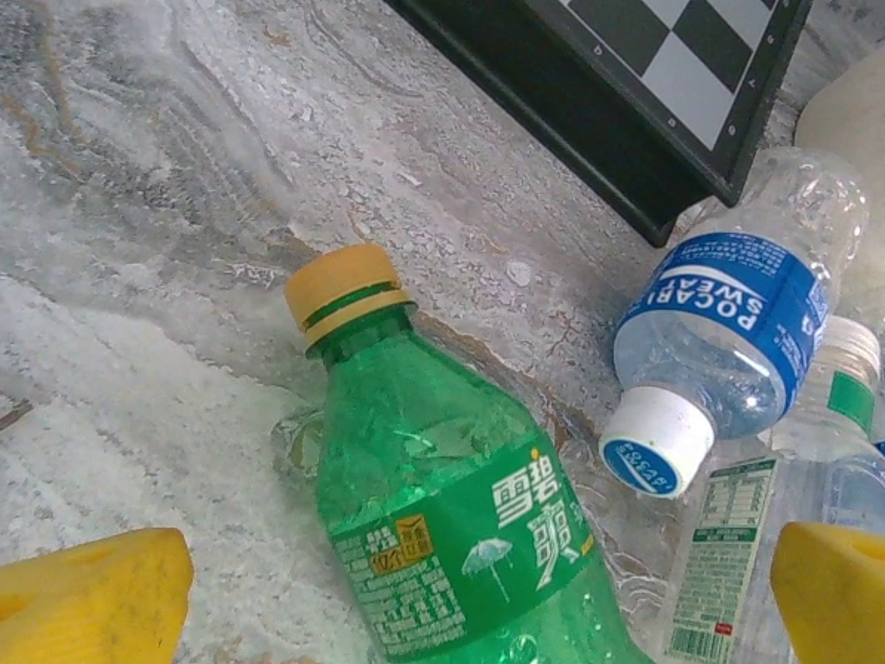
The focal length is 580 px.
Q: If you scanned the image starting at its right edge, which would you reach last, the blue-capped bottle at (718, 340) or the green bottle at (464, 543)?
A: the green bottle
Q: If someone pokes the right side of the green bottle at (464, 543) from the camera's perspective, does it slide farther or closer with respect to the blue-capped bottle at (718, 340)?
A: farther
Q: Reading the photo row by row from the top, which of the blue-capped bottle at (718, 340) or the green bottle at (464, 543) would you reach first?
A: the blue-capped bottle
